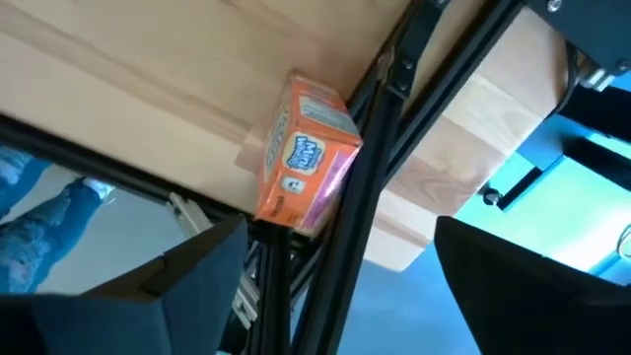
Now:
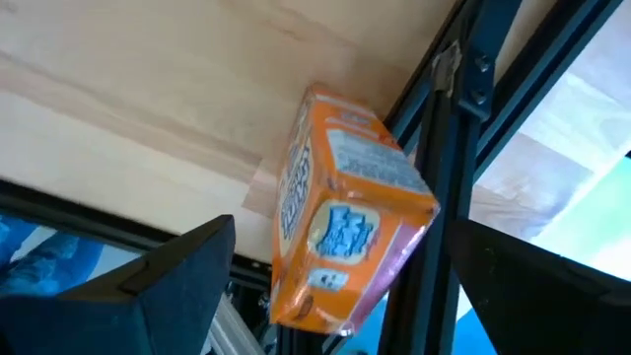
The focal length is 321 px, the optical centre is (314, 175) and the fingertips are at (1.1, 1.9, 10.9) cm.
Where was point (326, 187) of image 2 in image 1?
[294, 125]
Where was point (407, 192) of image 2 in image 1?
[344, 133]
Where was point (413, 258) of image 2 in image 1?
[347, 179]
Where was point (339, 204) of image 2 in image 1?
[301, 135]
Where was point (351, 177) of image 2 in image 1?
[309, 119]
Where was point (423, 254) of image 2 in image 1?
[353, 177]
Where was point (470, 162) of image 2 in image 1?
[394, 127]
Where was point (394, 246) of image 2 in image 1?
[335, 165]
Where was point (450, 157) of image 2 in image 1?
[379, 123]
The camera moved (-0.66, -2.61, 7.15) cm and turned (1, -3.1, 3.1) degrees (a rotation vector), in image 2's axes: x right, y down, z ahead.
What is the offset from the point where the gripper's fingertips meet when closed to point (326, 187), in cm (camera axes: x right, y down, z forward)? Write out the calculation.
In image 1: (294, 125)
Lens distortion: small
With the camera's turn undone = (294, 125) rotated by (-1, 3.1, -3.1) degrees = (309, 132)
Shift in y = 132 - 187 = -55 px
Pixels from centre = 132 - 175 = -43 px
Depth = (focal length * move down - pixels from centre * move ahead) / shift = (321 * (-2.61) - (-43) * 7.15) / (-55) = (-837.81 - (-307.45)) / (-55) = -530.36 / (-55) = 9.6 cm
Right of the camera = (x - centre x) * depth / focal length = (326 - 314) * 9.6 / 321 = 0.4 cm
Down from the camera = (y - centre y) * depth / focal length = (187 - 175) * 9.6 / 321 = 0.4 cm
Offset = (right, down, depth) - fingertips = (0.4, 0.4, 9.6) - (1.1, 1.9, 10.9) = (-0.7, -1.5, -1.3) cm
Between the fingers? no
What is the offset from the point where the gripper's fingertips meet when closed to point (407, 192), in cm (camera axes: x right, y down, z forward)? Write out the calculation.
In image 1: (344, 133)
Lens distortion: small
With the camera's turn undone = (344, 133) rotated by (-1, 3.1, -3.1) degrees = (359, 136)
Shift in y = 136 - 192 = -56 px
Pixels from centre = 136 - 175 = -39 px
Depth = (focal length * move down - pixels from centre * move ahead) / shift = (321 * (-2.61) - (-39) * 7.15) / (-56) = (-837.81 - (-278.85)) / (-56) = -558.96 / (-56) = 10.0 cm
Right of the camera = (x - centre x) * depth / focal length = (407 - 314) * 10.0 / 321 = 2.9 cm
Down from the camera = (y - centre y) * depth / focal length = (192 - 175) * 10.0 / 321 = 0.5 cm
Offset = (right, down, depth) - fingertips = (2.9, 0.5, 10.0) - (1.1, 1.9, 10.9) = (1.8, -1.4, -0.9) cm
Between the fingers? maybe
